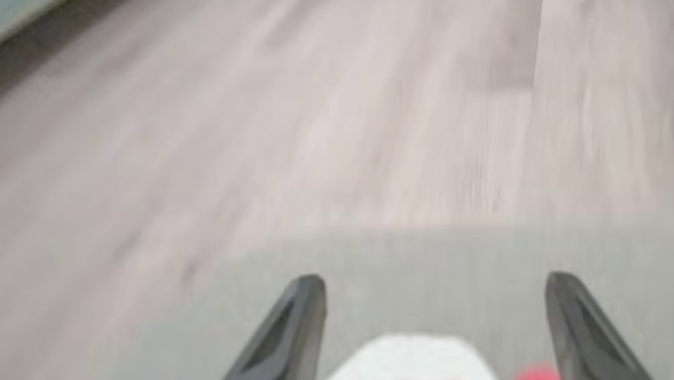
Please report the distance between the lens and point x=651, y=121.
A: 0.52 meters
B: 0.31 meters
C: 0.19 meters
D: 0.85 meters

D

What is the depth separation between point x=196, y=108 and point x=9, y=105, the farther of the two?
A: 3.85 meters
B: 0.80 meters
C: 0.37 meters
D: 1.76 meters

C

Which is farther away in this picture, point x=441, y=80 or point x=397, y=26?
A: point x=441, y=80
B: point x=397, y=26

B

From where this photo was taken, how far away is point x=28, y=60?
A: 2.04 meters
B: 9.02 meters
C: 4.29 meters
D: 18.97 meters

A

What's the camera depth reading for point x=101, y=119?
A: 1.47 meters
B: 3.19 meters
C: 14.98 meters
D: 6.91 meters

A

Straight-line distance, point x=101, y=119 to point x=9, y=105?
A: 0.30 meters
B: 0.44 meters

B

